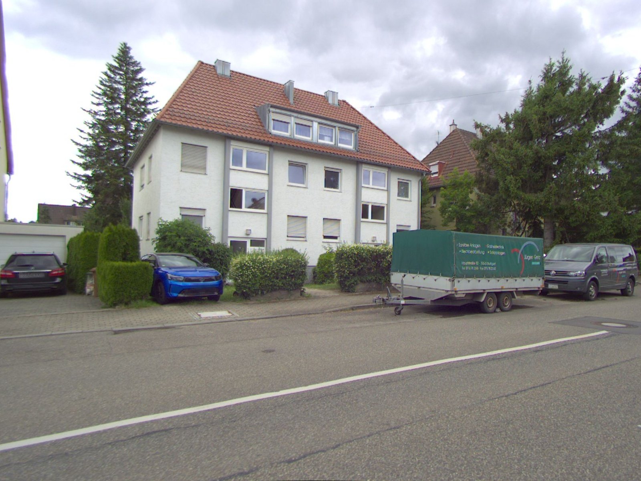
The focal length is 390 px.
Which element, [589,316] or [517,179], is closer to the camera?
[589,316]

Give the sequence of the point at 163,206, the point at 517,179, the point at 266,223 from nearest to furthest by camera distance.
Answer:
the point at 163,206, the point at 266,223, the point at 517,179

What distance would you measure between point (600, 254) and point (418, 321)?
9.65 metres

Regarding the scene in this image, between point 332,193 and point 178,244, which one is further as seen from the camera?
point 332,193

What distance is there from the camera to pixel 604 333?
7524 mm

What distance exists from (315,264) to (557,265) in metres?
10.3

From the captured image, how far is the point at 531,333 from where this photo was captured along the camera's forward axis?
7.60 metres

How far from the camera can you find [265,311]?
1011 centimetres

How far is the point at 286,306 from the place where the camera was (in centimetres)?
1069

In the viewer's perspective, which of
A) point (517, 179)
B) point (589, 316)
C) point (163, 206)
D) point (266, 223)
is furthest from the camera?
point (517, 179)

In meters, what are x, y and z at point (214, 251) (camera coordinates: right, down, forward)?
(-4.66, 0.44, 17.18)

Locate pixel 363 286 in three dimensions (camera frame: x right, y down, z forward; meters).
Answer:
(1.48, 1.52, 13.66)

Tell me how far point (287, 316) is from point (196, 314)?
218cm

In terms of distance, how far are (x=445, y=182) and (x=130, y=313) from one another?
25135 millimetres

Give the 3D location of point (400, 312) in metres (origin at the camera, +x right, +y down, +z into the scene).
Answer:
(2.07, 1.80, 10.24)

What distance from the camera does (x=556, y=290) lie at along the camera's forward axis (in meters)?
16.0

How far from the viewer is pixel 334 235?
79.6ft

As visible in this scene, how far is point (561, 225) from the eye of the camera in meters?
24.5

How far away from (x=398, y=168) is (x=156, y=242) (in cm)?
1505

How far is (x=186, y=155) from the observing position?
1793cm

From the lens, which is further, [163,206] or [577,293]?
[163,206]

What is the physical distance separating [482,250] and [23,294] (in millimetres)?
15198

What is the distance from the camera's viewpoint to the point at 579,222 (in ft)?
78.4
